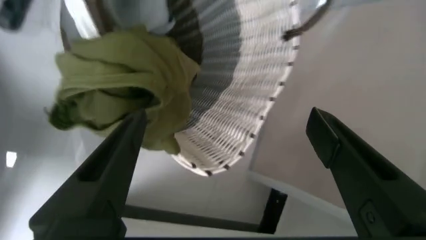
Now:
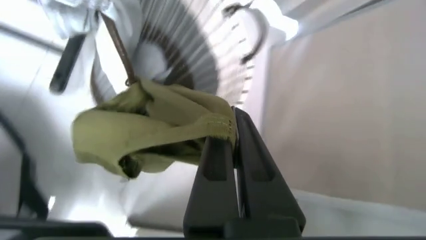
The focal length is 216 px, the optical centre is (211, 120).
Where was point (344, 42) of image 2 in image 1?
[395, 25]
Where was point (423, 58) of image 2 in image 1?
out of view
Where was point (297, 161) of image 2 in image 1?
[302, 156]
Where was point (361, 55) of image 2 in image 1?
[414, 47]
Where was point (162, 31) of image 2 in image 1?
out of view
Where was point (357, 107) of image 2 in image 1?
[391, 111]
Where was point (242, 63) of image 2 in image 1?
[284, 37]
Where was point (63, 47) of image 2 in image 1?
out of view
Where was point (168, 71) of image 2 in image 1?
[170, 24]
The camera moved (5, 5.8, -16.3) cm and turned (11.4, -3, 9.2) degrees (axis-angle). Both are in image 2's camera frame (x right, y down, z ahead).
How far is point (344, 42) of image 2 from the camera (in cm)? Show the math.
Match in image 1: (395, 25)
Lens distortion: small
With the camera's turn undone = (395, 25) rotated by (-11.4, 3, -9.2) degrees = (386, 42)
Parallax in x = 386 - 344 = 42 px
Pixels from centre = 386 - 211 = 175 px
Depth = (focal length * move right - pixels from centre * move ahead) / parallax = (216 * 5 - 175 * (-16.3)) / 42 = (1080 - (-2852.5)) / 42 = 3932.5 / 42 = 93.6 cm
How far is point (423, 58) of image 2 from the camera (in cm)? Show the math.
Match in image 1: out of view, so can't triangulate
Estimated depth ≈ 69.6 cm
